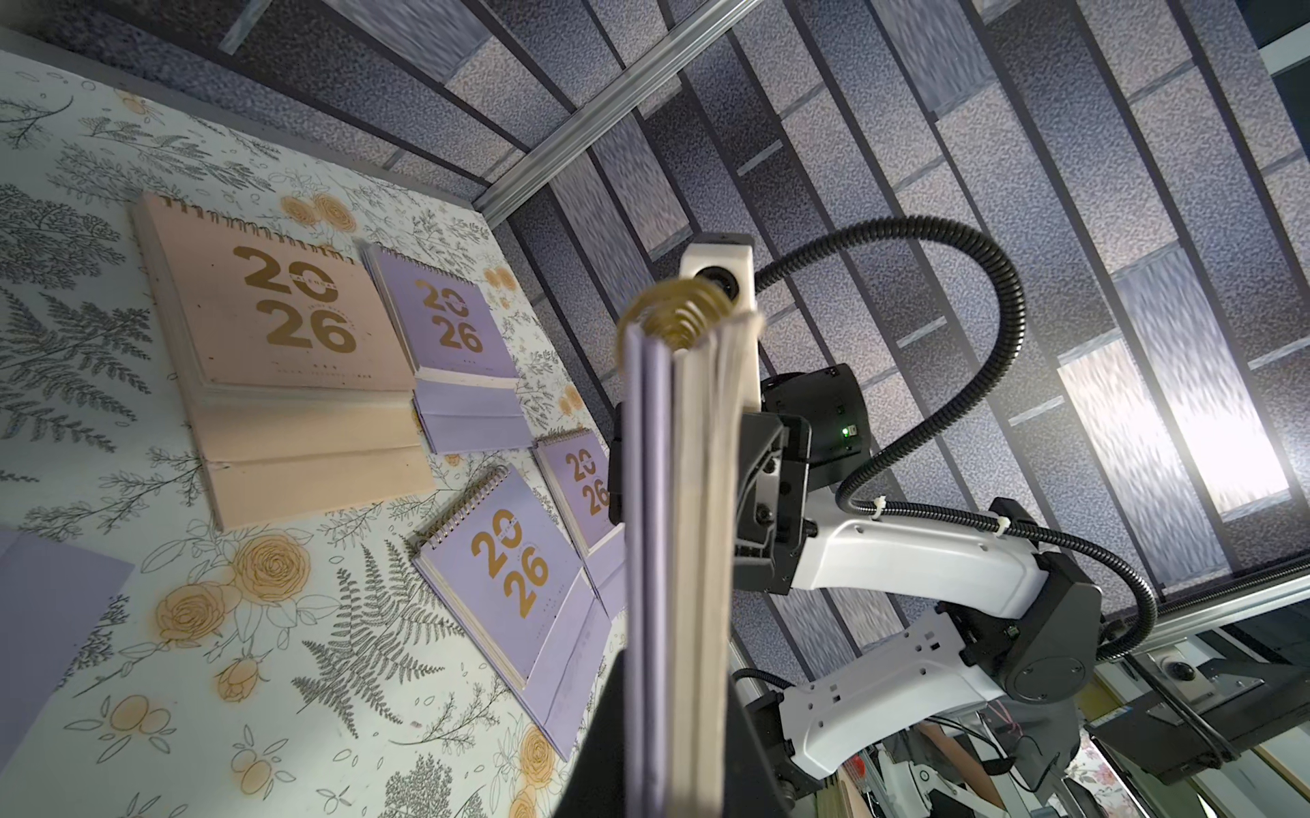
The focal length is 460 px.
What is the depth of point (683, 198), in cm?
72.7
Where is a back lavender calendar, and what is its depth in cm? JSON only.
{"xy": [498, 564], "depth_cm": 41.4}
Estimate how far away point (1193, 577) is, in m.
0.65
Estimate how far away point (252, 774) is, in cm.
22.7
